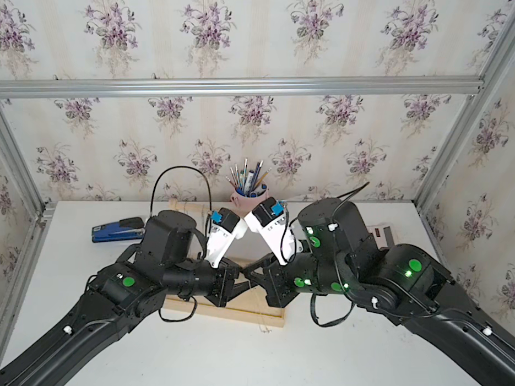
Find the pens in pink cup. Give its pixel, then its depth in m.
(248, 183), 1.137 m
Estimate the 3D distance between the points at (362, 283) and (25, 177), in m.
1.018
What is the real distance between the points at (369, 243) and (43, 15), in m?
0.826
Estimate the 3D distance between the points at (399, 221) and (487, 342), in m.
0.857
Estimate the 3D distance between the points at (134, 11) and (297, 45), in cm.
37.1
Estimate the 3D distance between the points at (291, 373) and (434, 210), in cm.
71.2
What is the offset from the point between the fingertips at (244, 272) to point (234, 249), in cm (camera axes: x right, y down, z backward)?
-1.7, -3.8, 3.0
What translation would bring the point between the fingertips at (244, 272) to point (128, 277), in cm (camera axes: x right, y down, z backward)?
-16.4, -0.2, 12.1
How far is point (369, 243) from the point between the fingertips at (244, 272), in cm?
22.8
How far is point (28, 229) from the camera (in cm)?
120.9
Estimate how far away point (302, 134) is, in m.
1.110
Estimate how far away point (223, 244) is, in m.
0.629
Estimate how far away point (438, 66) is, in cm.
96.4
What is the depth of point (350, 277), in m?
0.475
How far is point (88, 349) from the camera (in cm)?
56.7
